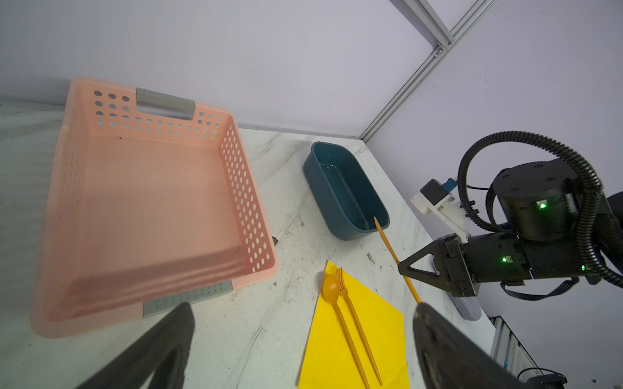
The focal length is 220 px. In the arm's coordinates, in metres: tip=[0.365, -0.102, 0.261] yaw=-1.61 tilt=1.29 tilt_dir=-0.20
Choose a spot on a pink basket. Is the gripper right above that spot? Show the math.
Pink basket: at (156, 234)
Spot straight below the gripper: (195, 383)
Error right in the picture: about -0.102 m
Error up in the picture: about 0.146 m
Picture right, in the arm's axes = (cos(yaw), sin(yaw)) = (cos(-1.61), sin(-1.61)) = (-0.039, -0.999)
Picture up, in the arm's axes = (-sin(yaw), cos(yaw)) = (0.999, -0.039)
Move = error right * picture right + error up * picture up = -0.102 * (-0.039, -0.999) + 0.146 * (0.999, -0.039) = (0.150, 0.096) m
Goal = tip + move = (0.365, -0.102) + (0.150, 0.096) = (0.515, -0.006) m
Length of the move = sqrt(0.150^2 + 0.096^2) = 0.178 m
Lined up (within 0.02 m)? 0.178 >= 0.02, so no
